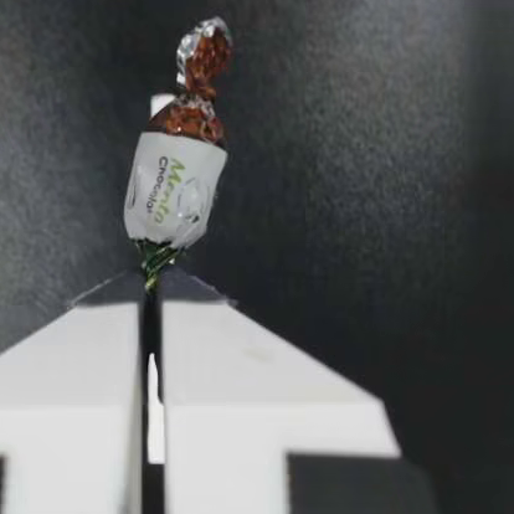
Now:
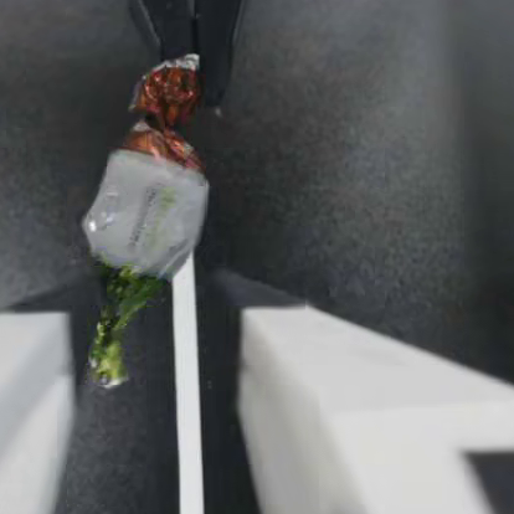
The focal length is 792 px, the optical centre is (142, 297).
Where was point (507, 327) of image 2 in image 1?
[497, 213]
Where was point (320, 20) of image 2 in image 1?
out of view
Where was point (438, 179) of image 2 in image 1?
[445, 48]
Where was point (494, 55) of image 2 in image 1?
out of view
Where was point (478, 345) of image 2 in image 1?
[466, 231]
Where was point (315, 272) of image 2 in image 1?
[304, 144]
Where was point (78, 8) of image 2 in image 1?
out of view
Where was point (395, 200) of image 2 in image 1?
[396, 69]
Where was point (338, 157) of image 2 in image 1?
[339, 16]
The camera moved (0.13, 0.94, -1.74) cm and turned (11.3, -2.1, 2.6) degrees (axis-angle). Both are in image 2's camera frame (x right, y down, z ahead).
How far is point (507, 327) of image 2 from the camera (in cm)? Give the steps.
Match in image 1: (497, 213)
Lens distortion: small
With the camera's turn undone = (497, 213) rotated by (-11.3, 2.1, -2.6) degrees = (531, 353)
Disparity in y = 353 − 327 = 26 px
Pixels from centre = 353 − 297 = 56 px
Depth = (focal length × move down − pixels from centre × move ahead) ÷ disparity = (792 × 0.94 − 56 × (-1.74)) ÷ 26 = (744.48 − (-97.44)) ÷ 26 = 841.92 ÷ 26 = 32.4 cm
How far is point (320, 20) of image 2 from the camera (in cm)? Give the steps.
Match in image 1: out of view, so can't triangulate
Depth ≈ 37.3 cm
